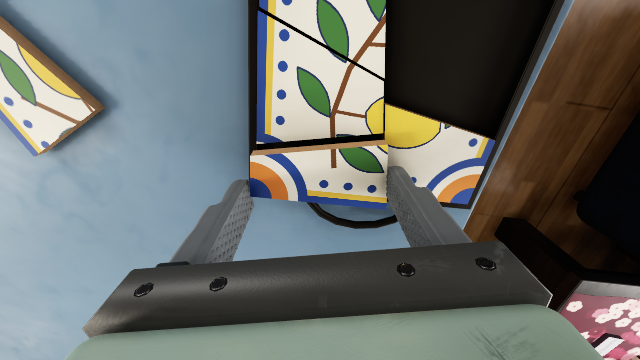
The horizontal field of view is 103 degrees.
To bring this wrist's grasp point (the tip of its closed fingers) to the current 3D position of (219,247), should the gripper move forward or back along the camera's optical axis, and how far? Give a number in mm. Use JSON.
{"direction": "back", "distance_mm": 52}

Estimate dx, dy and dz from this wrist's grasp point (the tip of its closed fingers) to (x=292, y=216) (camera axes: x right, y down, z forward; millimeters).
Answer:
(-22, 26, 50)

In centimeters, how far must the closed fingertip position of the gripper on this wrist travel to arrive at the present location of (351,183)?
2.2

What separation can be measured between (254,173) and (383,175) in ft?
0.254

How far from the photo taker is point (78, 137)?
18.1cm

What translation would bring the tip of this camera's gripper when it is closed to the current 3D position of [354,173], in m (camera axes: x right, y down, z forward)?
(0.022, -0.008, -0.009)

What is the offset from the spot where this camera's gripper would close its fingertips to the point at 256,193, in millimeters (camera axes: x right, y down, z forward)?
(-38, 4, -4)

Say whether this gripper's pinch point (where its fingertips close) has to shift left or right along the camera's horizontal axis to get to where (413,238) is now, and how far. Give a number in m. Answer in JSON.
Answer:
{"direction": "right", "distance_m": 0.043}

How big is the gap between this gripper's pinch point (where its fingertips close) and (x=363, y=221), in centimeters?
5.7

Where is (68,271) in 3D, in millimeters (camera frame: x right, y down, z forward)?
(-232, 84, 238)

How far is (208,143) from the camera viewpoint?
0.185 metres

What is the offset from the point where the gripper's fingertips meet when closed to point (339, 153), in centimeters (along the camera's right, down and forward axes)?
(1.3, -2.0, -1.5)

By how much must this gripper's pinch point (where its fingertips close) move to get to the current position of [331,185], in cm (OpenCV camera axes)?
(0.8, -0.1, -0.6)

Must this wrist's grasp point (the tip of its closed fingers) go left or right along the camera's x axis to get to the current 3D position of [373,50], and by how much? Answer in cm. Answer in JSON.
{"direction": "right", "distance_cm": 3.0}

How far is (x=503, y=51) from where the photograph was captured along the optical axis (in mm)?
148

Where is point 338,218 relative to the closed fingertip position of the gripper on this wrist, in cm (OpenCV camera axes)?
(1.5, 2.5, 3.3)

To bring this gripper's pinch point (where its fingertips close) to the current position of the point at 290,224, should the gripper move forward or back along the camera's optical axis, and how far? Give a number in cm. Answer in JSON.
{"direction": "forward", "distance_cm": 5.4}

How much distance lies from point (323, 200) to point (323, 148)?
0.111 ft

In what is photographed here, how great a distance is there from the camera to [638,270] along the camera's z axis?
139.0 cm

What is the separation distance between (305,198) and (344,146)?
0.041 m
